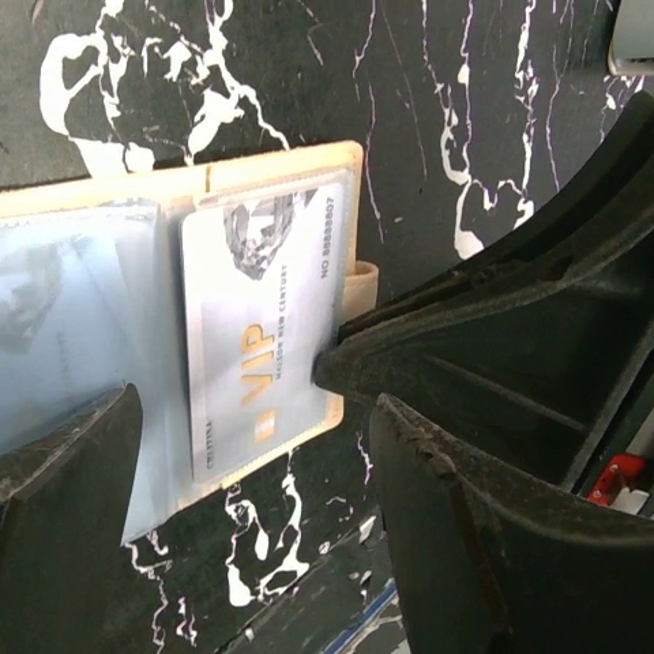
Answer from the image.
Q1. What is the lateral distance, with direction, from the gripper tips to the small white clip seen at x=641, y=41?
A1. Right: 6.9 in.

Q2. How much space is there between your fingertips and the silvery-grey credit card seen at x=263, y=241?
A2. ~1.7 in.

Q3. How far does the hand have to reach forward to get level with the small white clip seen at x=641, y=41?
A3. ~7.5 in.

